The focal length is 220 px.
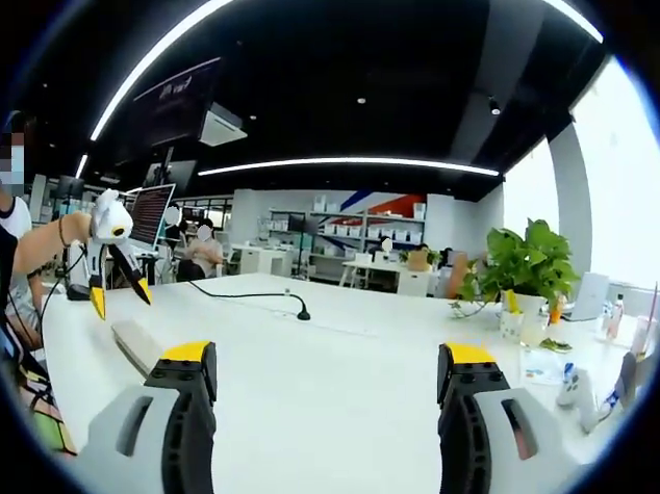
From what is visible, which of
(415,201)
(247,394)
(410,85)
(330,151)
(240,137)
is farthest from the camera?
(415,201)

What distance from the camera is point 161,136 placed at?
1.735 feet

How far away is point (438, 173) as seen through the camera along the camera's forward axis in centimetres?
406.0

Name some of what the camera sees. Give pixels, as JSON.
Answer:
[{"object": "plant", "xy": [524, 268]}, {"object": "case", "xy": [133, 346]}]

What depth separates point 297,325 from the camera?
20.96 inches

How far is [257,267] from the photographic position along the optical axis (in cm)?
341.6

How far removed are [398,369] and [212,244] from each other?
265.5cm

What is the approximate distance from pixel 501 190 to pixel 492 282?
3891mm

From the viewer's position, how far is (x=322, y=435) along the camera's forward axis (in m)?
0.174

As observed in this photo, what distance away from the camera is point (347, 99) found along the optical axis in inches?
87.49

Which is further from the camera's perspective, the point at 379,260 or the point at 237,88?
the point at 379,260

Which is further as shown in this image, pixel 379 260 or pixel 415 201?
pixel 415 201

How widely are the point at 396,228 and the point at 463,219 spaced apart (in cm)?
162.9

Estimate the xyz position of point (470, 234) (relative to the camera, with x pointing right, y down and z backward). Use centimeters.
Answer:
(312.1, -27.6, -419.1)

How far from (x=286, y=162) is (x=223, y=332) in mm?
4072

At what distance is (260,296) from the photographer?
75.6 centimetres

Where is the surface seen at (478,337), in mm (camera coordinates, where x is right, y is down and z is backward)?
(414, 253, -473)

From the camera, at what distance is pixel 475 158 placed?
9.687 feet
